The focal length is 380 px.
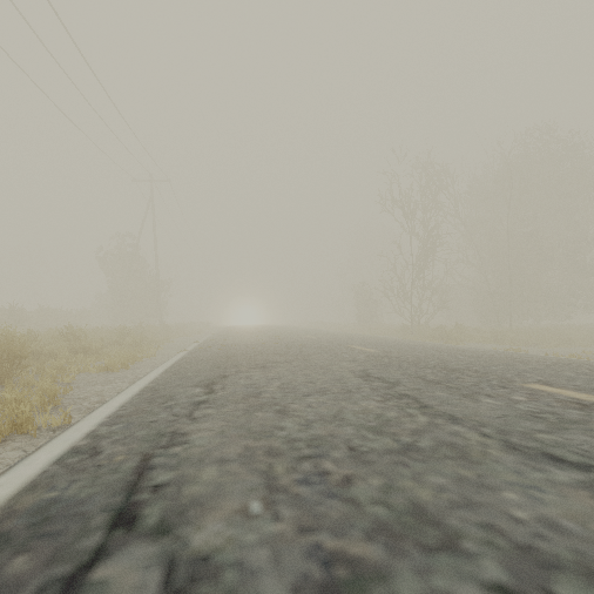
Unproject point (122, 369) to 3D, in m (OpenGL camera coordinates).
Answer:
(-3.08, -1.30, -6.33)

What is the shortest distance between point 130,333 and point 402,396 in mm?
10187

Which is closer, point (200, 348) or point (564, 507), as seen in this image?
point (564, 507)

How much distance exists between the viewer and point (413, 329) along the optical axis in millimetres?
20673

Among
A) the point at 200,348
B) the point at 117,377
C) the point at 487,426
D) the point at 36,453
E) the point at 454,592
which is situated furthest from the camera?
the point at 200,348

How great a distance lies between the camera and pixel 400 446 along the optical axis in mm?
1827

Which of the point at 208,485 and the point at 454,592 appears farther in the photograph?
the point at 208,485

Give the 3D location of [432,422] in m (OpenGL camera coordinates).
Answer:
(0.79, -0.75, -2.23)

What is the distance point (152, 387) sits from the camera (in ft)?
12.2

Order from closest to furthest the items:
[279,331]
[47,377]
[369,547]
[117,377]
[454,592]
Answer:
[454,592], [369,547], [47,377], [117,377], [279,331]

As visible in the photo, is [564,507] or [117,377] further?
[117,377]

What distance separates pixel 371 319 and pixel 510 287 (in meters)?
10.4

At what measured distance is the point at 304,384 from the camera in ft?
11.7

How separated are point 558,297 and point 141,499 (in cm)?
3176

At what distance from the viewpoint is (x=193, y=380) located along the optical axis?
13.2ft

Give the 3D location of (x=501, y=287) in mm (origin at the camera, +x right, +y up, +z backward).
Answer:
(12846, 445, -24855)

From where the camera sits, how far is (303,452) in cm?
177

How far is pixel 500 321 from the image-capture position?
25.0 metres

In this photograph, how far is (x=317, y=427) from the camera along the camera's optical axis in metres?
2.16

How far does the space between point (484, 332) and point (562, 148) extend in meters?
17.3

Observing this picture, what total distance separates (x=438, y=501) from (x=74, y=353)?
8886 millimetres

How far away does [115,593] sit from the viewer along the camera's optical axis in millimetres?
845
